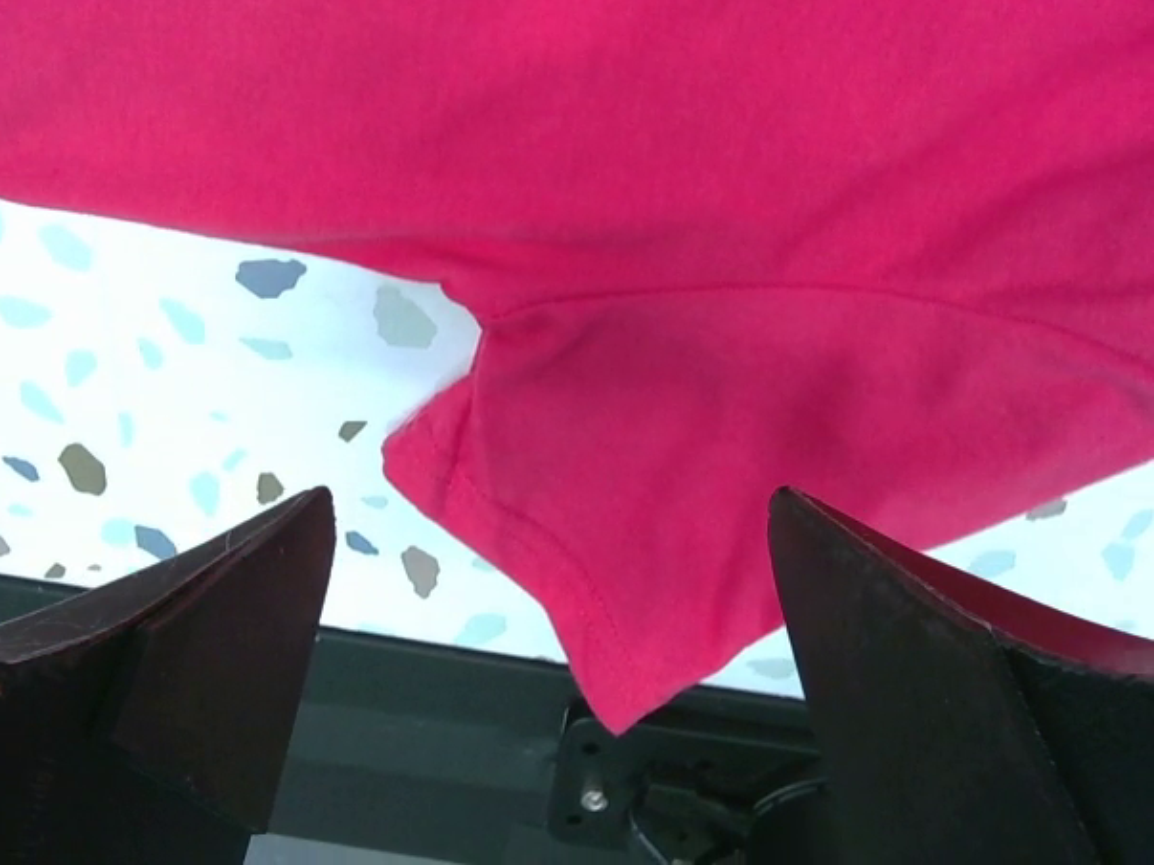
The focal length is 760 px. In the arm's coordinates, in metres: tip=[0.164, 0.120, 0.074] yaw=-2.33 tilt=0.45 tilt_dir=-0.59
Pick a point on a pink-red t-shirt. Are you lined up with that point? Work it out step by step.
Pink-red t-shirt: at (791, 215)
Going straight down, the gripper lands at: (571, 387)
Error right in the image ≈ 0.054 m
Error up in the image ≈ 0.047 m
Image right, in the arm's axes = (cos(yaw), sin(yaw)) = (cos(-2.33), sin(-2.33)) = (-0.688, -0.725)
Image up, in the arm's axes = (-sin(yaw), cos(yaw)) = (0.725, -0.688)
Move = error right × image right + error up × image up = 0.054 × (-0.688, -0.725) + 0.047 × (0.725, -0.688) = (-0.003, -0.071) m
New position = tip + move = (0.164, 0.120) + (-0.003, -0.071) = (0.161, 0.049) m
Length of the move = √((-0.003)² + (-0.071)²) = 0.071 m
Lined up (within 0.02 m)? 0.071 ≥ 0.02, so no
